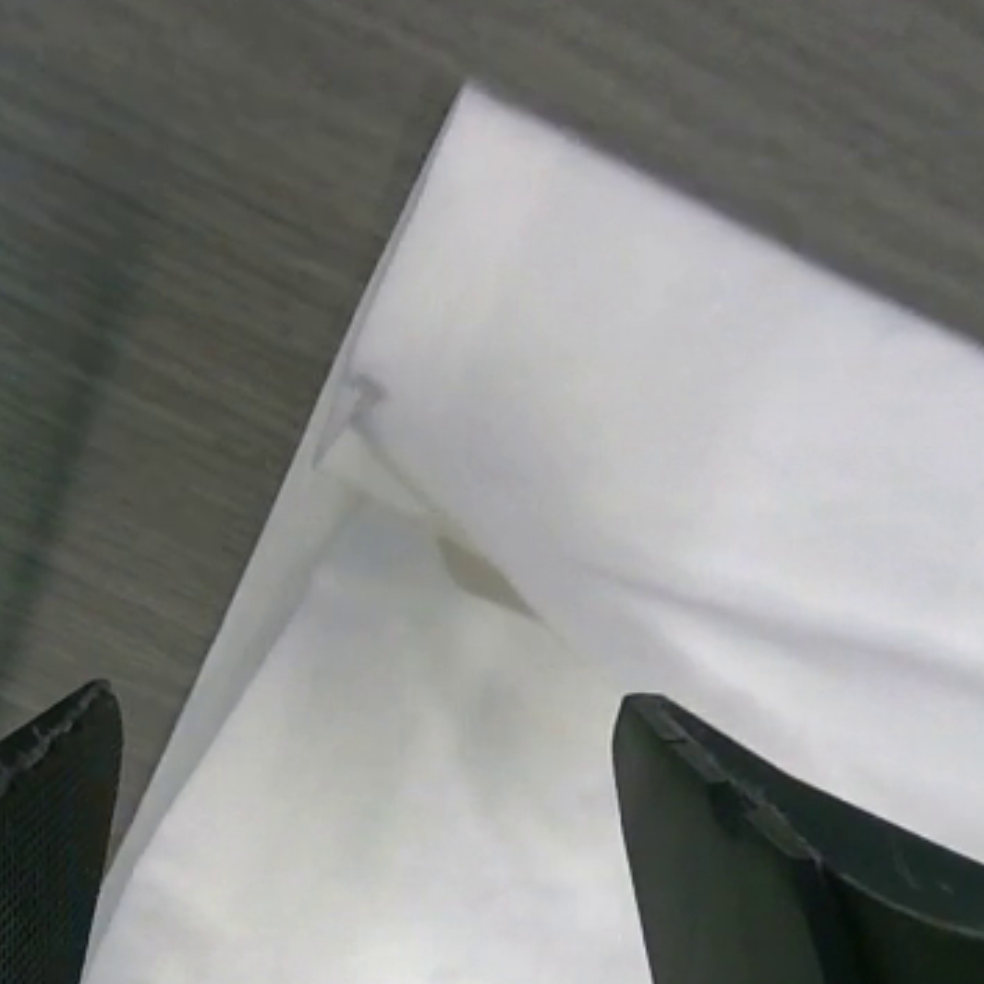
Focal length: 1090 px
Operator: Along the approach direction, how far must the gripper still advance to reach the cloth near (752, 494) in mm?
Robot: 79 mm
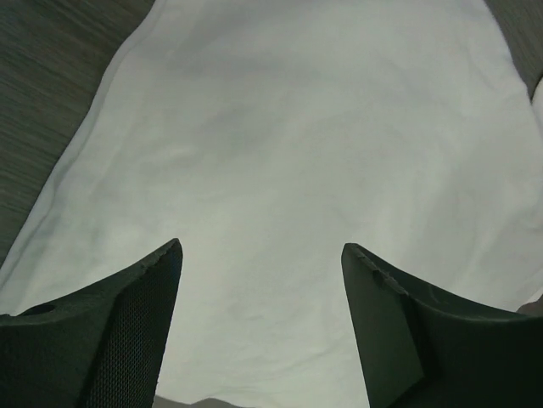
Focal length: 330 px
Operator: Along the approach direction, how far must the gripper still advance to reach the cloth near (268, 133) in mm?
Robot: 137 mm
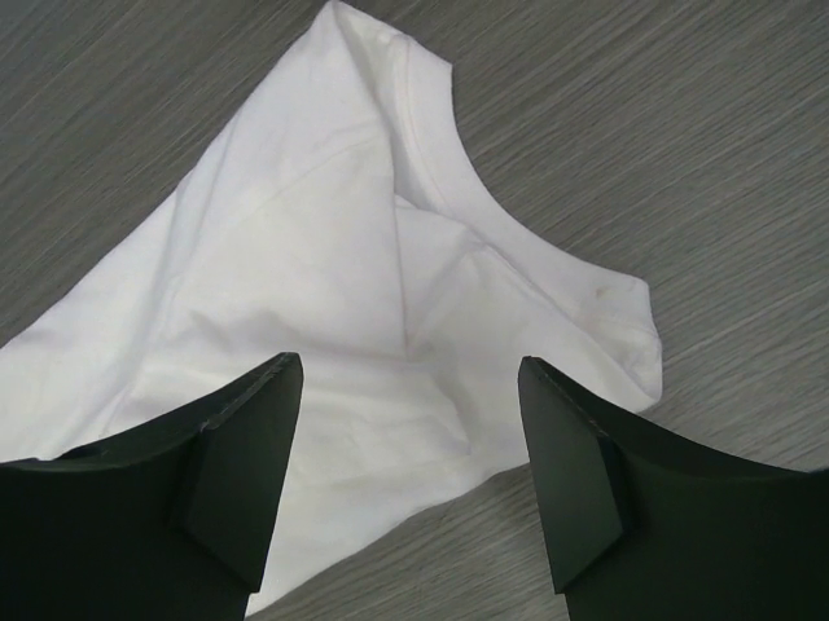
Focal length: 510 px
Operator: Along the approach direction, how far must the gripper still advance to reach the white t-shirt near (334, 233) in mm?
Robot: 125 mm
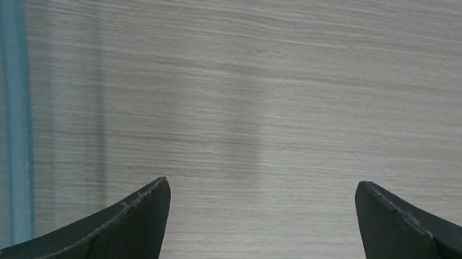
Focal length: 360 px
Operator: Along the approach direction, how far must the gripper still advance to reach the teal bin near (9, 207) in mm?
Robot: 60 mm
